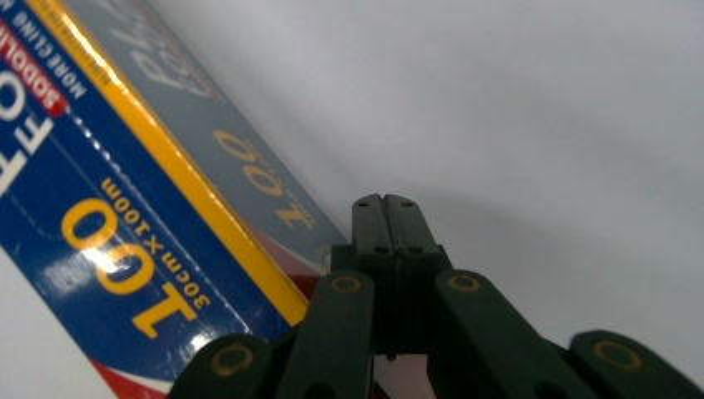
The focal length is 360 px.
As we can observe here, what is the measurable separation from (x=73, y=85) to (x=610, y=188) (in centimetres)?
22.4

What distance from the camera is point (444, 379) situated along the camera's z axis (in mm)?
70

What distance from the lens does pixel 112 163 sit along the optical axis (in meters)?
0.113

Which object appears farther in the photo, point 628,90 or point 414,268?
point 628,90

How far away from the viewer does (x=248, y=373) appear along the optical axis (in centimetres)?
5.3

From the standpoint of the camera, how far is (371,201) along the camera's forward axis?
118mm

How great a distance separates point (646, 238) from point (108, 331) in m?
0.233

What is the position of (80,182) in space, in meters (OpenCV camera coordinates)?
(-0.087, -0.006, 0.115)

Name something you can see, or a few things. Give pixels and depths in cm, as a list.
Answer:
- box (125, 216): 11.4 cm

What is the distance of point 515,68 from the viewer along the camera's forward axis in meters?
0.177

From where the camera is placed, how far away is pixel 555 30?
0.569ft

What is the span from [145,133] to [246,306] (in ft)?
0.191

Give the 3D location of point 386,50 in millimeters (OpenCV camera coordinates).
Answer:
(18, -77, 185)

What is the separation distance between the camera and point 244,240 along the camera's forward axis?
0.091 metres

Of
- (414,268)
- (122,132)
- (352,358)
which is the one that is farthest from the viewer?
(122,132)

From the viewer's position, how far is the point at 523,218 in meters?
0.181

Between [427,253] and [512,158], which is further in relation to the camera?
[512,158]

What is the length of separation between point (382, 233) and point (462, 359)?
0.037 metres
